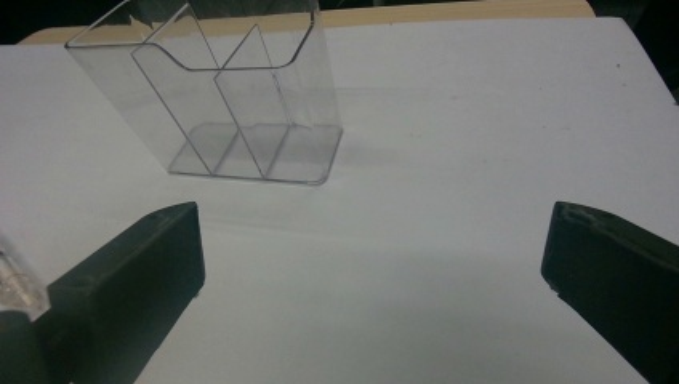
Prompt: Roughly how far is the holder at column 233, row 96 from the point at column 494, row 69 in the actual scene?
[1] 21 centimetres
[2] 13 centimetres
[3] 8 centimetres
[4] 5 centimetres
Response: [1]

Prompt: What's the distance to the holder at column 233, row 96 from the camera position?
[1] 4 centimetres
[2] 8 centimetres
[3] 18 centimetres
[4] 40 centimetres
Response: [3]

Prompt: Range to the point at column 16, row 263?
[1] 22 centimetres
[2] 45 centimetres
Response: [1]

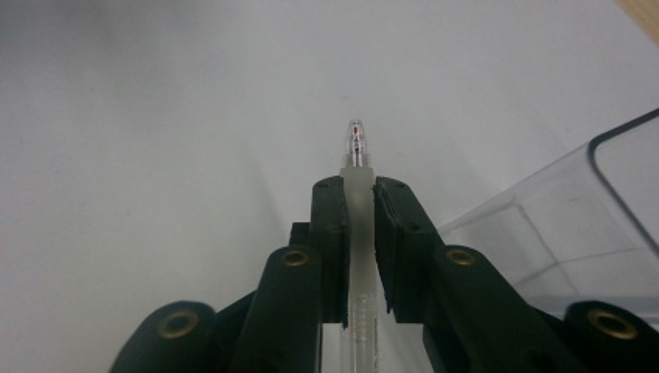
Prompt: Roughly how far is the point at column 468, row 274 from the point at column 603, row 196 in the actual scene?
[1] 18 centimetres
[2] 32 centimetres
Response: [1]

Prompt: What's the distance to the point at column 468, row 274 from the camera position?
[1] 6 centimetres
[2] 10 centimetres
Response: [1]

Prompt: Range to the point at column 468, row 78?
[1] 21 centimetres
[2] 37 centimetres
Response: [1]

